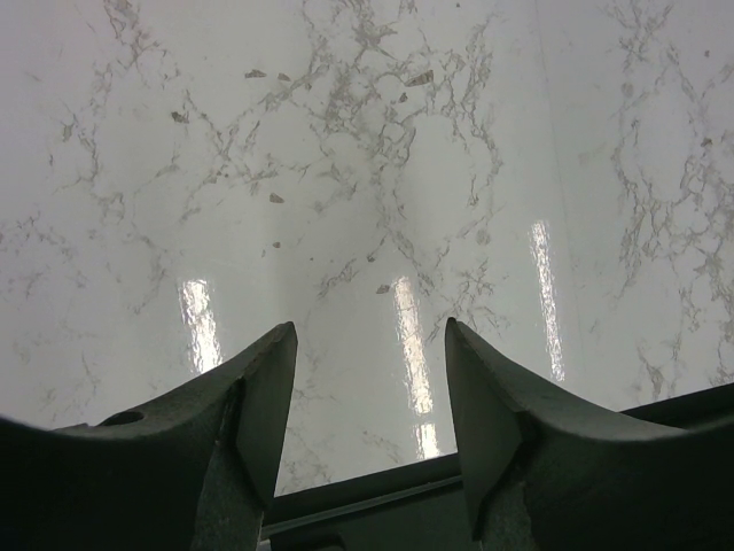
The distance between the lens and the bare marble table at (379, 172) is 34.5 centimetres.
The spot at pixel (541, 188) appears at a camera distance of 37.6 centimetres.
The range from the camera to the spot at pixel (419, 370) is 35.2 centimetres.
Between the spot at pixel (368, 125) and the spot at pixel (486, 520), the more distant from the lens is the spot at pixel (368, 125).
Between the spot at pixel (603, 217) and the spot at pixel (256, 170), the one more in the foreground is the spot at pixel (256, 170).
